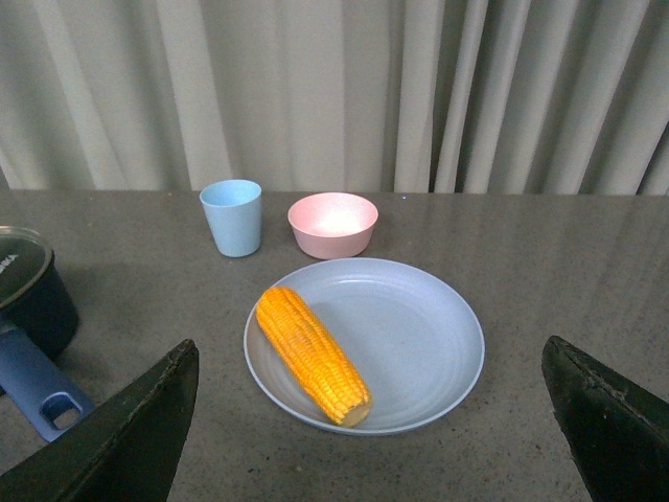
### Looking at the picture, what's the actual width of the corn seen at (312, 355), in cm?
Around 4.6 cm across.

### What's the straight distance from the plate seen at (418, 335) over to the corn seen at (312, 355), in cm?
Around 13.1 cm.

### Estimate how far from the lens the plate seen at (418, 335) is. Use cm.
42.5 cm from the camera.

